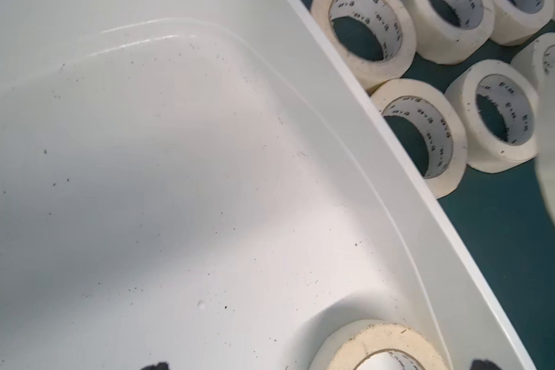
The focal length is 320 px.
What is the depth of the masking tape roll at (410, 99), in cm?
29.0
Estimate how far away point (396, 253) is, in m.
0.280
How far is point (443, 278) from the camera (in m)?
0.244
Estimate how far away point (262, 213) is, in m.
0.270
